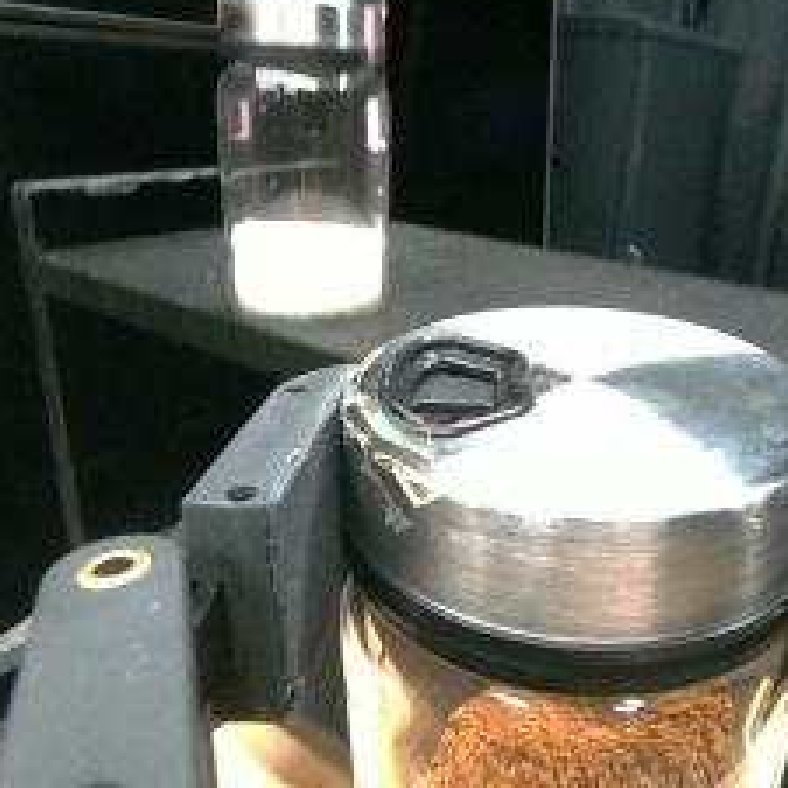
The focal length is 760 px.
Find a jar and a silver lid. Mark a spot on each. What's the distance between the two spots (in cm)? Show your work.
Jar: at (299, 89), depth ≈ 24.6 cm
Silver lid: at (264, 19), depth ≈ 23.8 cm
Offset in the image plane ≈ 2.2 cm
Depth offset = 24.6 − 23.8 = 0.8 cm
Distance = √(offset in the image plane² + depth offset²) = √(2.2² + 0.8²) = 2.3 cm
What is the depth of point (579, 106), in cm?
183.8
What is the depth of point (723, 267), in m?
2.487
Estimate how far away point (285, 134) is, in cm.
24.9
